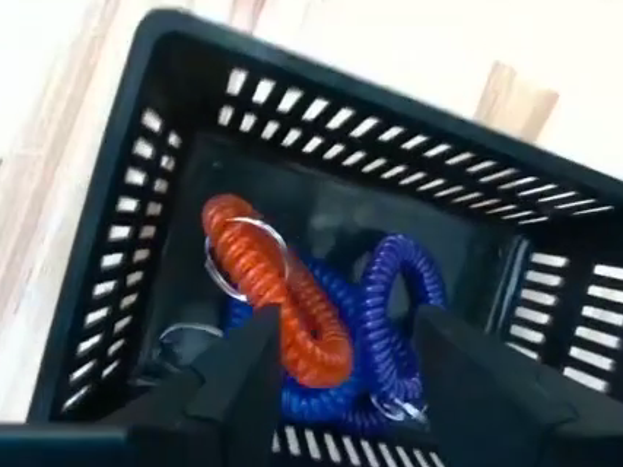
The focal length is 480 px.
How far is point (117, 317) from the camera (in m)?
0.129
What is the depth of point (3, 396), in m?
0.149
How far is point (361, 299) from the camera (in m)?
0.145
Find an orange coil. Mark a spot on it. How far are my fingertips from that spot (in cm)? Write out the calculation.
Where the fingertips would meet: pixel (345, 329), depth ≈ 11.0 cm
Orange coil: pixel (317, 358), depth ≈ 12.1 cm
Forward = object depth - fingertip depth = 12.1 - 11.0 = 1.1 cm
Right of the fingertips ≈ -0.6 cm
Down from the fingertips ≈ 0.9 cm
Straight-line distance = √(forward² + right² + down²) = √(1.1² + (-0.6)² + 0.9²) = 1.5 cm
